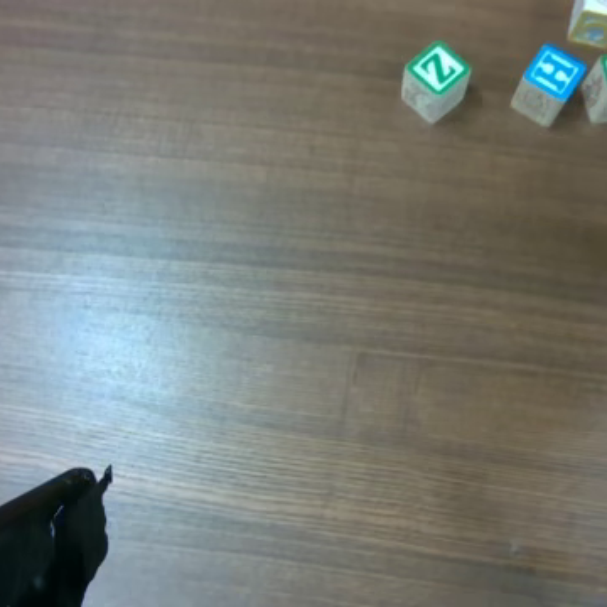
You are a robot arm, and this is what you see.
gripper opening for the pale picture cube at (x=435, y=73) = 4.0 cm
